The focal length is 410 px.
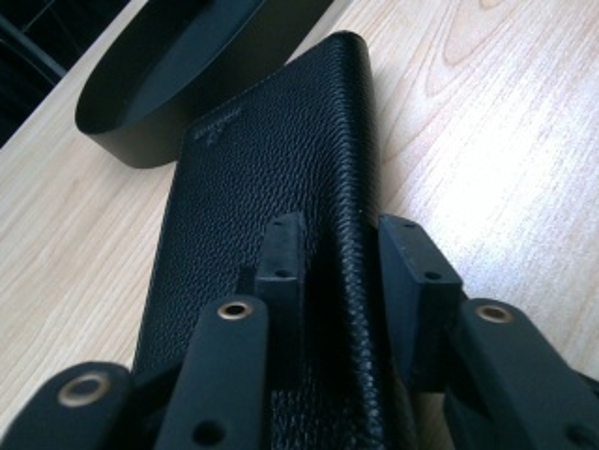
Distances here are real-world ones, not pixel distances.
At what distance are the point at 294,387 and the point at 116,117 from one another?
0.879 feet

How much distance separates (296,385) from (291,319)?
0.01 meters

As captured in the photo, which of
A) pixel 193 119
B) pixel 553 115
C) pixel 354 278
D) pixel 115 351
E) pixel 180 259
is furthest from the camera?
pixel 193 119

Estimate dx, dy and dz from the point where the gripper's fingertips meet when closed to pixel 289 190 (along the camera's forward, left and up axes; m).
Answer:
(0.009, 0.013, 0.018)

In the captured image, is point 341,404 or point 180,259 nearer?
point 341,404

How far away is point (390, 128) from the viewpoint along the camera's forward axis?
5.98 inches

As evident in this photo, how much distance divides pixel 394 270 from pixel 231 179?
3.49 inches

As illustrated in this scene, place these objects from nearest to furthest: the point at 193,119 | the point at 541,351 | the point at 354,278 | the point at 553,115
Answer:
the point at 541,351, the point at 354,278, the point at 553,115, the point at 193,119

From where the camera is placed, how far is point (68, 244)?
24.0 centimetres

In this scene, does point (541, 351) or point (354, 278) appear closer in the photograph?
point (541, 351)

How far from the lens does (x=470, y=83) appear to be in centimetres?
14.2

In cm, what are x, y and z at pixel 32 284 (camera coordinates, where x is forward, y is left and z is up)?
(23.9, 15.7, -3.5)

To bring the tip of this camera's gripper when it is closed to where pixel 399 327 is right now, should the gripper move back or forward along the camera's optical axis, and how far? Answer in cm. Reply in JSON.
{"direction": "back", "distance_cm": 3.4}

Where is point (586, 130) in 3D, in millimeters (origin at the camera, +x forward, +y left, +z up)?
(112, -80, 26)

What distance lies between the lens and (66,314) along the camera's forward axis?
0.667 feet

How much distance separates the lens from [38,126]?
406 mm

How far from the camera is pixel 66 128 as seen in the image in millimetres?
357

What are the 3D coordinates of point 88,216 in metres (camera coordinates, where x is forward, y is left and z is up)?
(0.246, 0.127, 0.005)

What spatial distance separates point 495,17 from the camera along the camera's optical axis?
152mm

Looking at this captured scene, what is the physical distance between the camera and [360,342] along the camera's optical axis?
3.25 inches

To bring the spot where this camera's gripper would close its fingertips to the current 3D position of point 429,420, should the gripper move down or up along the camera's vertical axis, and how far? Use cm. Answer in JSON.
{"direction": "down", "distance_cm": 3.2}

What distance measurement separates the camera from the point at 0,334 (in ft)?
0.75

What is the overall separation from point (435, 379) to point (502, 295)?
0.04 m

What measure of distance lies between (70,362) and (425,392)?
167 mm

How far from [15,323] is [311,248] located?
209 millimetres

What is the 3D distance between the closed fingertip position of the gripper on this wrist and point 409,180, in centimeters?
4.1

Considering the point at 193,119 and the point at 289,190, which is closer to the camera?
the point at 289,190
